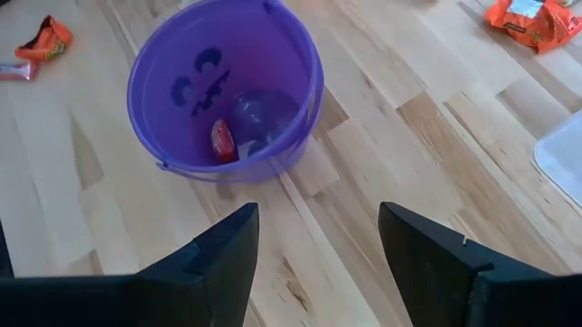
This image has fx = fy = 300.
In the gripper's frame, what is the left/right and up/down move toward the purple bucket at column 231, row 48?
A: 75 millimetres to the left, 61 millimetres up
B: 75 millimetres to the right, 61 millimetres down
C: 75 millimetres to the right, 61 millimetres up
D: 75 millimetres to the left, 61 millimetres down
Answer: A
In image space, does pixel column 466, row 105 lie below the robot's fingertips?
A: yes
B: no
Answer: B
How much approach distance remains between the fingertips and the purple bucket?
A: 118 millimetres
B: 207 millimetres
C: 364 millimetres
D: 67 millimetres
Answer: B
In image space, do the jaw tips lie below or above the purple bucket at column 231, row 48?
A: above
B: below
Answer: B
